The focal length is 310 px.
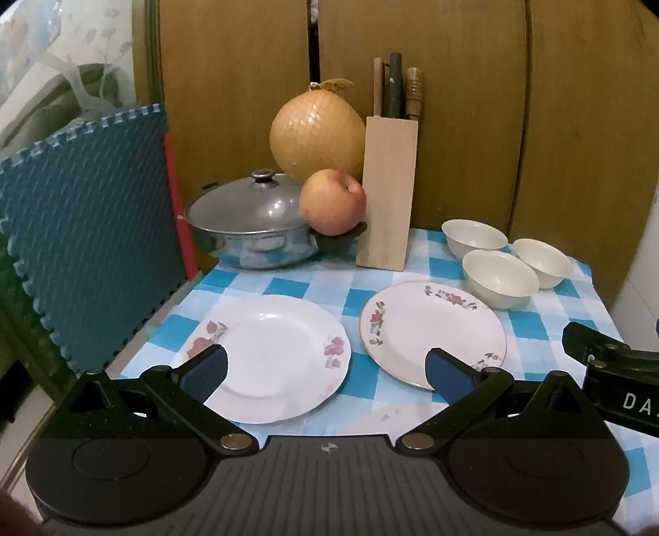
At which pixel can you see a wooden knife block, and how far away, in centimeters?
(387, 193), 40.7 centimeters

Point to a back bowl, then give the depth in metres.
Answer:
(473,237), 0.498 metres

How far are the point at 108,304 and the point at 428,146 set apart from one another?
0.80 meters

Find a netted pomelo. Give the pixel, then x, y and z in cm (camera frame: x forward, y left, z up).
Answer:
(317, 134), at (38.2, 1.5, 19.7)

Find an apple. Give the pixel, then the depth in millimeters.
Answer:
[331,201], 338 millimeters

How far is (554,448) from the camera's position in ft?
0.15

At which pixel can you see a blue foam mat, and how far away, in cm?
(87, 247), 52.8 cm

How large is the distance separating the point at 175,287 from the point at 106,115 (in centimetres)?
56.6

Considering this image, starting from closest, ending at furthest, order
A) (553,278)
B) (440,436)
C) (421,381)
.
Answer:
1. (440,436)
2. (421,381)
3. (553,278)

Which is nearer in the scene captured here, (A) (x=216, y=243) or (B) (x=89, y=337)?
(A) (x=216, y=243)

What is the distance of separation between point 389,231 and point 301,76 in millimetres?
336

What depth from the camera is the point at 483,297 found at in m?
0.36

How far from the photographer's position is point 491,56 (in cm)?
35.4

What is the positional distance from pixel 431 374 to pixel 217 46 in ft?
2.20

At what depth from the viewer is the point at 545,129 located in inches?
15.37

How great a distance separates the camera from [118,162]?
0.56 m

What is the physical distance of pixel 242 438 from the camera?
63mm

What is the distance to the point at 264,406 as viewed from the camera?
247mm

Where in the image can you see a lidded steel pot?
(251, 227)

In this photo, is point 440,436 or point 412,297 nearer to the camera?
point 440,436

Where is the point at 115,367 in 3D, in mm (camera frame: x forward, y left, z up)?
(642, 558, -227)

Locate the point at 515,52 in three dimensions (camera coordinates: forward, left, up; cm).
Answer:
(33.3, -31.1, 37.9)

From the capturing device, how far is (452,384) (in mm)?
115
